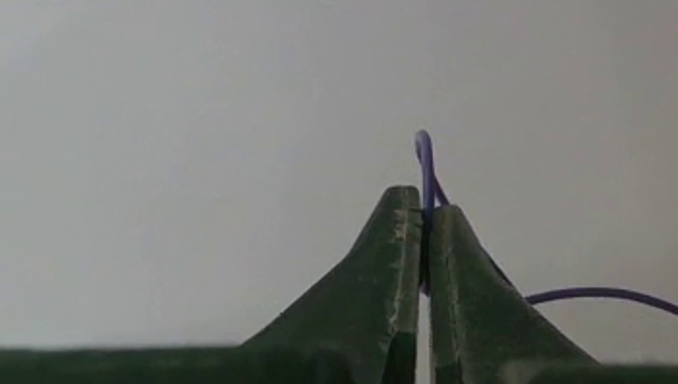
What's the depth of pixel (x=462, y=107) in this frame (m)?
0.549 m
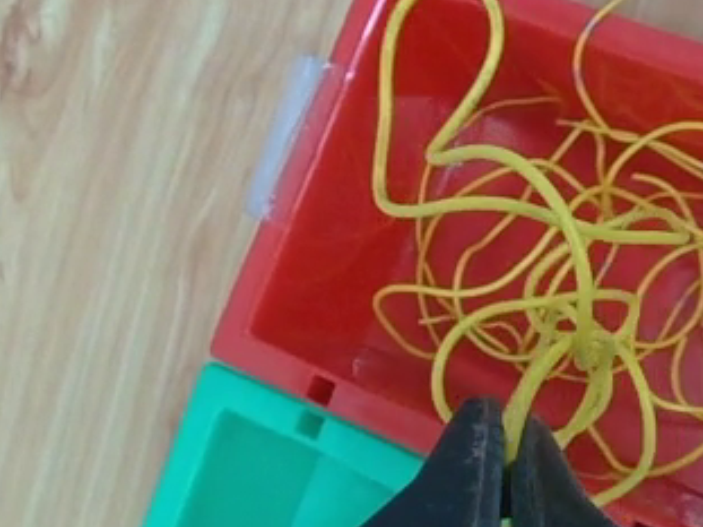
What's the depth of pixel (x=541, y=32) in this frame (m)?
0.246 m
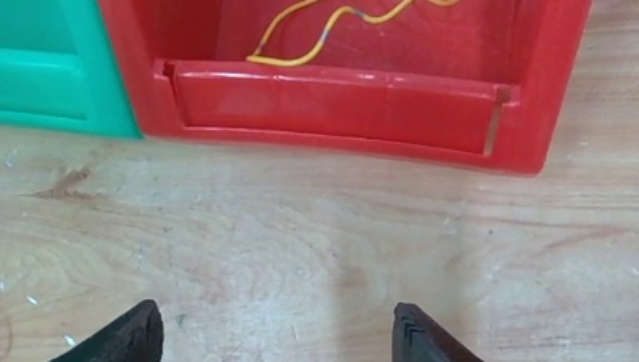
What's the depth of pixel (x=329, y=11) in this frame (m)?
0.233 m
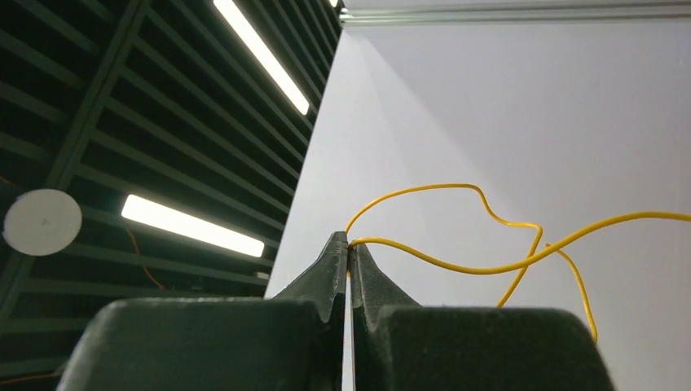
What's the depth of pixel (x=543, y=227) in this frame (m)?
0.626 m
